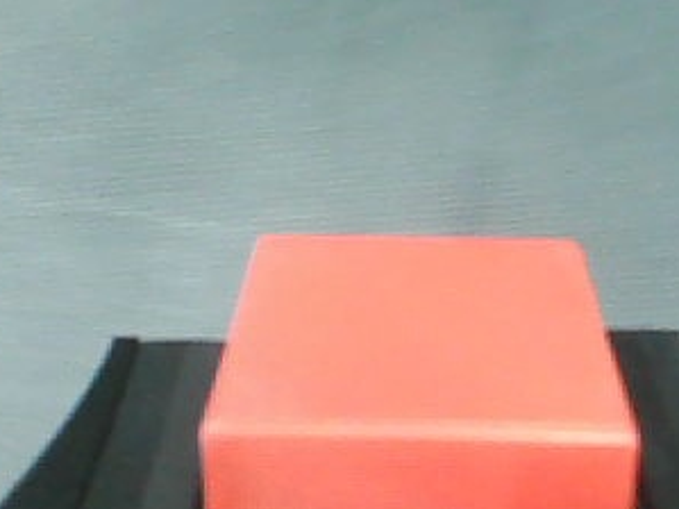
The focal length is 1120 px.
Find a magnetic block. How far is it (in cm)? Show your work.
Location: (423, 471)
Opposite edges: (203, 461), (639, 461)
Size in pixels = 639 - 203 = 436 px
Actual size ≈ 3.6 cm
Depth = focal length * actual size / size in pixels = 1120 * 3.6 / 436 = 9.2 cm
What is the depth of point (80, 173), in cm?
22.3
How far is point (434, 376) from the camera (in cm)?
9.4
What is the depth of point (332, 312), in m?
0.10
